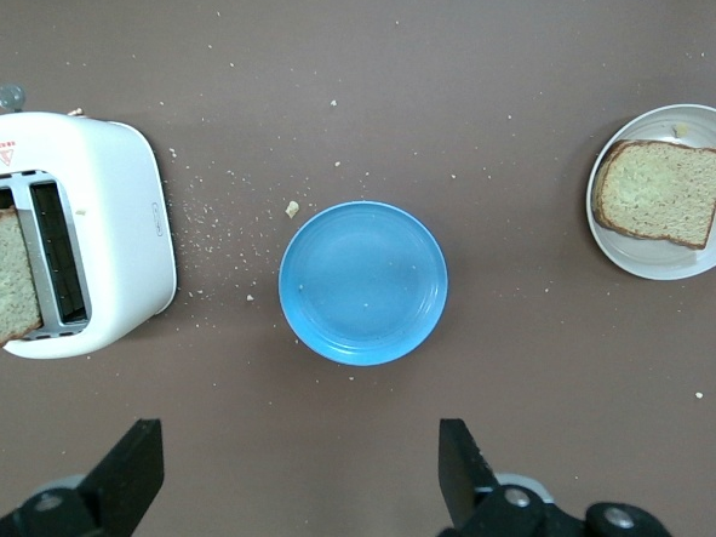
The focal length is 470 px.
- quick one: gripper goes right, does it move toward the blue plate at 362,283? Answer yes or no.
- yes
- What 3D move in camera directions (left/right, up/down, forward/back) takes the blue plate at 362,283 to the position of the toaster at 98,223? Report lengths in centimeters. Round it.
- left by 24 cm, up by 6 cm and back by 16 cm
